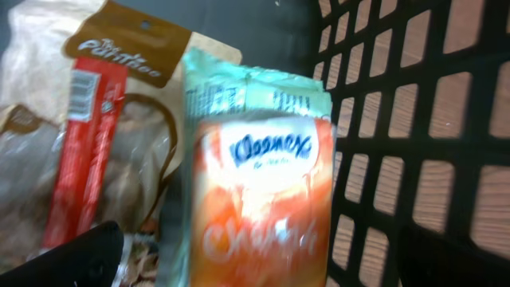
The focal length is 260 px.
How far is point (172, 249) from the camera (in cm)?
21.2
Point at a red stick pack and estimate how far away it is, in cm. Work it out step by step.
Location: (98, 84)
Edge pixels: (62, 152), (106, 159)
Size in the image = √((106 − 62)² + (159 − 152)²) = 45 px
Actual size ≈ 2.7 cm
Distance = focal length × actual size / size in the image = 260 × 2.7 / 45 = 15.6 cm
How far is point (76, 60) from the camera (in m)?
0.17
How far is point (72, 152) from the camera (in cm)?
16.7
